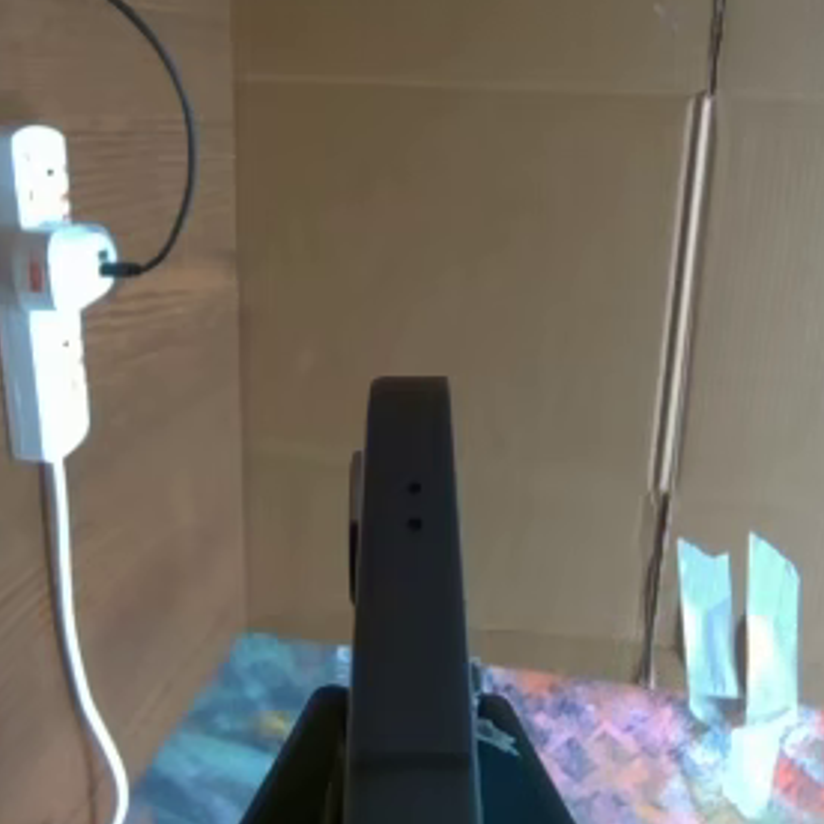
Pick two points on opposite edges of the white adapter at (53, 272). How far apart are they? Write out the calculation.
Real span ≈ 20.5 cm
Opposite edges: (38, 126), (72, 450)
Span in pixels = √((72 − 38)² + (450 − 126)²) = 326 px
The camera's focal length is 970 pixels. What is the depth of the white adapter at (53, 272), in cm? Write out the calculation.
Distance = focal length × real span ÷ span in pixels = 970 × 20.5 ÷ 326 = 61.0 cm
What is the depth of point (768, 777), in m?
1.045
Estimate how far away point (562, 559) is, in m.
1.013
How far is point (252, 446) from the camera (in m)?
1.038
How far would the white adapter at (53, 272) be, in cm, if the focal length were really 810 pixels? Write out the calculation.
Distance = focal length × real span ÷ span in pixels = 810 × 20.5 ÷ 326 = 50.9 cm
